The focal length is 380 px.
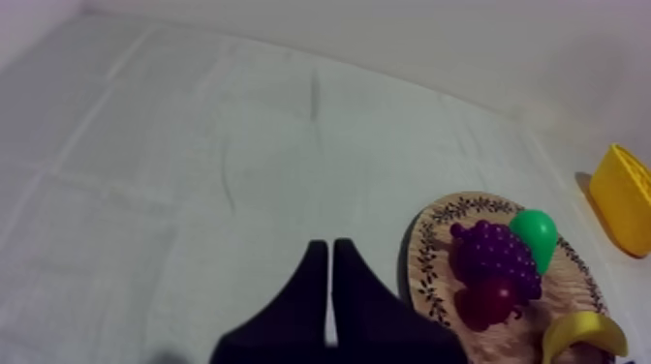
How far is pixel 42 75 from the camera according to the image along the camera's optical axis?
410 mm

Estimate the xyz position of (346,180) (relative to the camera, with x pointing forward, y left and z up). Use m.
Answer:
(0.427, -0.024, 0.005)

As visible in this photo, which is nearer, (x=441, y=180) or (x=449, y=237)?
(x=449, y=237)

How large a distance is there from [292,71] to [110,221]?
368 mm

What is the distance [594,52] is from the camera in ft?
1.942

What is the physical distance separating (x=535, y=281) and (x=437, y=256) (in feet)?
0.354

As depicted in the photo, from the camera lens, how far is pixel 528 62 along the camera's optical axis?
62.4cm

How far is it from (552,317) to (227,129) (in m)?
0.443

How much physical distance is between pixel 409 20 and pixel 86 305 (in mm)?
618

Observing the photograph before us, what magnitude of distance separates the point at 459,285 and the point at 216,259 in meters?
0.232

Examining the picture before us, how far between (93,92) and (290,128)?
27.3 centimetres

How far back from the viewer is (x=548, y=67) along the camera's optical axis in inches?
24.80

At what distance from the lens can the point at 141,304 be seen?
26.8cm

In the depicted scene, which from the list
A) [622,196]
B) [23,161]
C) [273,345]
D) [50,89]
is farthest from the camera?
[622,196]

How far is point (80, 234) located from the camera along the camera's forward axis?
29.0 cm

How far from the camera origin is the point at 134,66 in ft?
1.561

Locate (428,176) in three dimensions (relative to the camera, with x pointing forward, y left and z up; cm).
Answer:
(47.6, -13.4, 1.1)

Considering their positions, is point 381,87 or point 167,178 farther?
point 381,87

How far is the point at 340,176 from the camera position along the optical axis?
1.412 feet

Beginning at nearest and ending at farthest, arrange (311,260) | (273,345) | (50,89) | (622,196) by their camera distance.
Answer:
(273,345), (311,260), (50,89), (622,196)

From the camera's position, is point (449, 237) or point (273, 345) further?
point (449, 237)

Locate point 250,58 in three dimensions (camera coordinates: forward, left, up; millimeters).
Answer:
(568, 120, 203)

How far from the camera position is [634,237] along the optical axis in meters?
0.488
